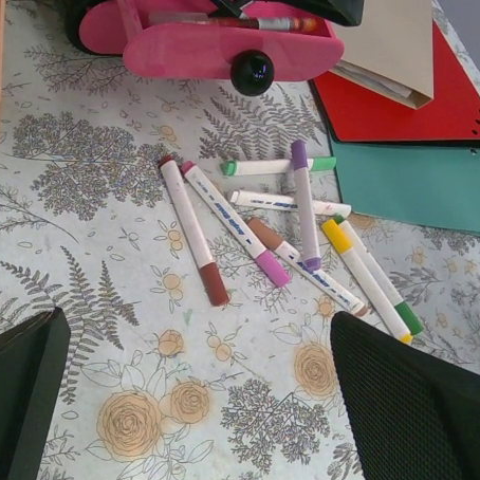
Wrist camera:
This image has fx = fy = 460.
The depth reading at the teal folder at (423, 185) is four hundred eighty-one millimetres.
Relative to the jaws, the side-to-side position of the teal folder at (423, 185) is two hundred thirty-six millimetres right.
